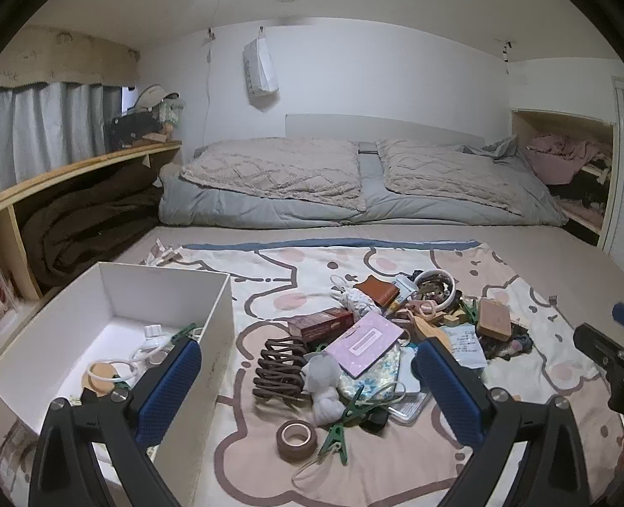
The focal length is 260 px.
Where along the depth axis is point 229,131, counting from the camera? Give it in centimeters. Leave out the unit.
116.7

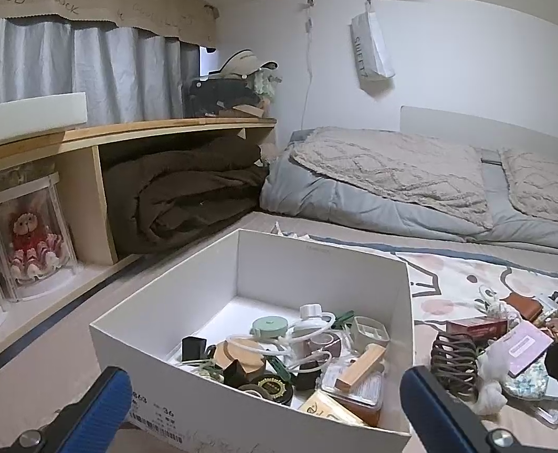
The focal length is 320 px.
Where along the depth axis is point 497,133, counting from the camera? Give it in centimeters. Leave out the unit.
112.2

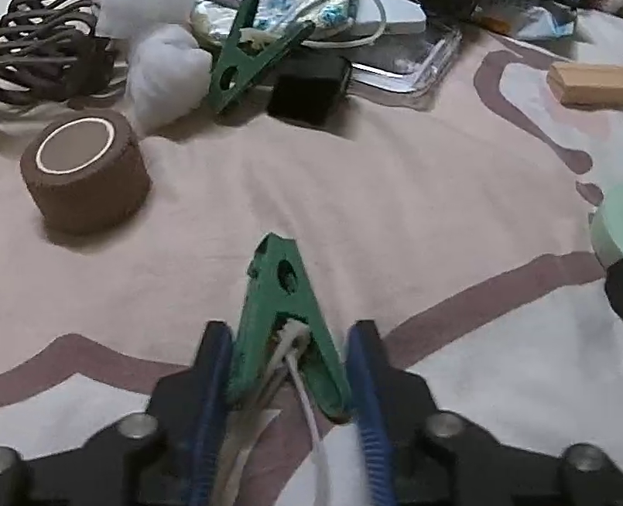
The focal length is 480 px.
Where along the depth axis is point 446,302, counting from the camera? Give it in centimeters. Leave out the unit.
12.8

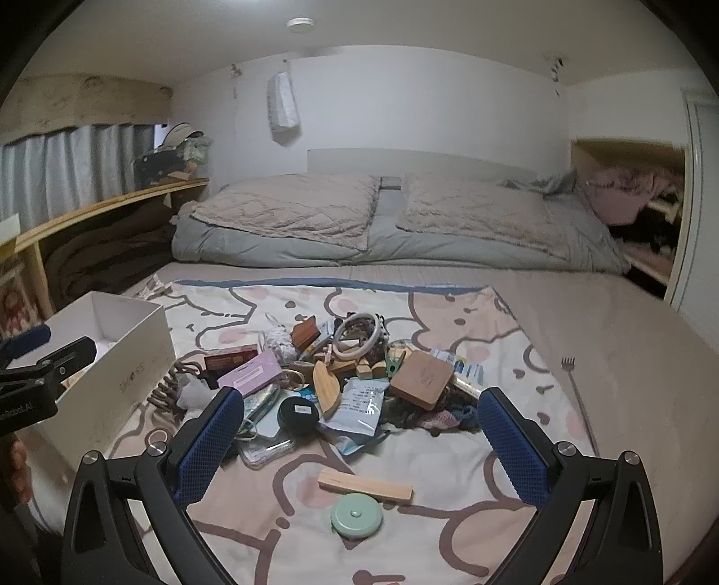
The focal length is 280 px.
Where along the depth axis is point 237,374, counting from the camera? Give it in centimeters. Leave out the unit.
35.7

